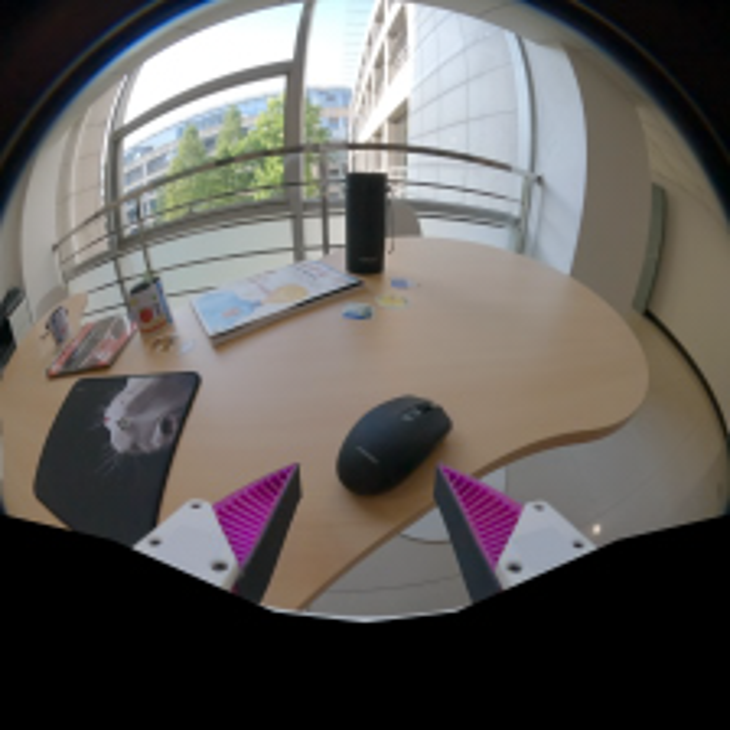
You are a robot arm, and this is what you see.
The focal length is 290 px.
### How far apart, point to point, are the spot at pixel column 356, row 317 and the spot at pixel column 405, row 356, in millimeters? Number only.
113

### Which one is more distant from the lens: the spot at pixel column 405, row 356 or the spot at pixel column 552, row 210?
spot at pixel column 552, row 210

### Nearer to camera: the spot at pixel column 356, row 317, or the spot at pixel column 294, row 281?
spot at pixel column 356, row 317

### What's the difference between how far the spot at pixel column 184, row 285 is and how far the spot at pixel column 369, row 588 is from the camera, in millimeters? Number only.
956

### How far does the camera sit from the spot at pixel column 265, row 451, in millimeters? Number only.
235

